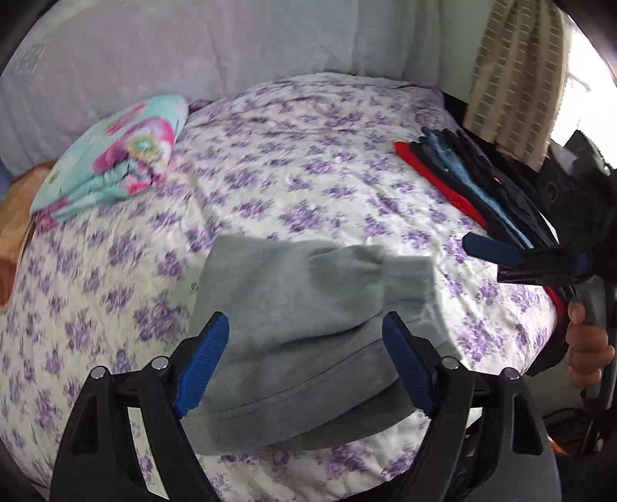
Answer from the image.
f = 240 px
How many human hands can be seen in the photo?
One human hand can be seen.
Does the spot at pixel (486, 389) fall at a range of less than 4 inches from the camera? Format: JSON
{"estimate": true}
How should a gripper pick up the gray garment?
Pinch an edge and lift gently
Is the grey pants at (309, 309) less than 3.5 inches out from the lens? Format: JSON
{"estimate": false}
quick q: the spot at pixel (504, 238) farther from cam than the bed at (309, 162)? Format: JSON
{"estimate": false}
Compare the depth of the folded flowered blanket at (116, 162) and the spot at pixel (369, 300); which is closer to the camera? Format: JSON
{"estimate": "spot at pixel (369, 300)"}
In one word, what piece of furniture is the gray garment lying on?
Bed
